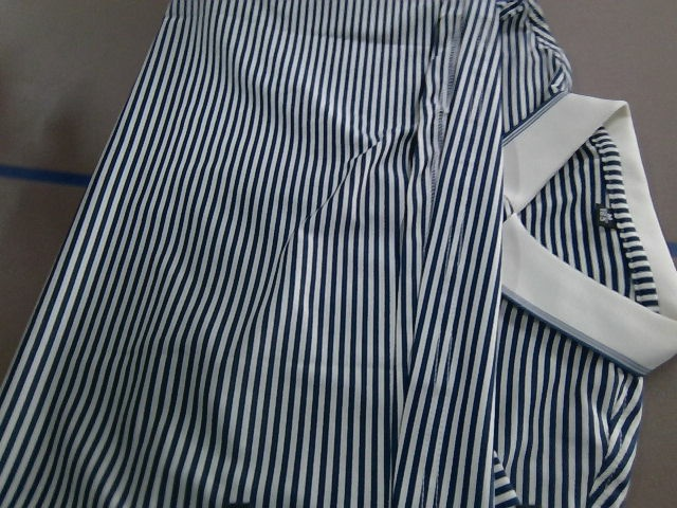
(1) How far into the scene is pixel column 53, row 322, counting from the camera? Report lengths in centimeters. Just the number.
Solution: 27.3
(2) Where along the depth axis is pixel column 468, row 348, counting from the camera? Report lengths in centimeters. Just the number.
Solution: 25.7
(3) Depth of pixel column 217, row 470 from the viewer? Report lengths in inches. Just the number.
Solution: 9.4
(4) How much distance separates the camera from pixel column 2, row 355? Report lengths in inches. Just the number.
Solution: 10.8
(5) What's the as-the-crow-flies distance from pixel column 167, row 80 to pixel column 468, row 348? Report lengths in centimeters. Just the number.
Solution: 27.5
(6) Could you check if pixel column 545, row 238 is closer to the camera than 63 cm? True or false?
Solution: True
